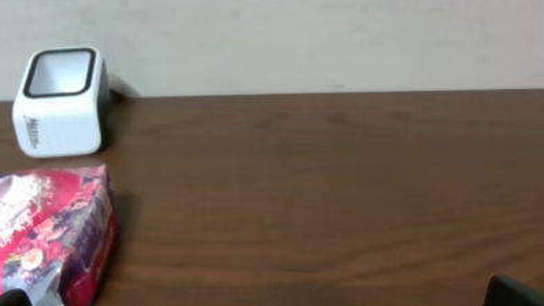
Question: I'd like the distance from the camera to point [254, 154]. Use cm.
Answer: I'd say 47.3 cm.

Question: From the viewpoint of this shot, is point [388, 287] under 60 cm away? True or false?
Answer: True.

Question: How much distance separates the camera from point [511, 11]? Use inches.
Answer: Maybe 22.2 in.

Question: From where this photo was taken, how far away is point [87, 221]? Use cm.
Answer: Point [87, 221] sits about 29.7 cm away.

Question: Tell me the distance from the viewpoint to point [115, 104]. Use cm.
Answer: It's about 58.8 cm away.

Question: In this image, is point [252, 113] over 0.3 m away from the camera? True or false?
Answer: True.

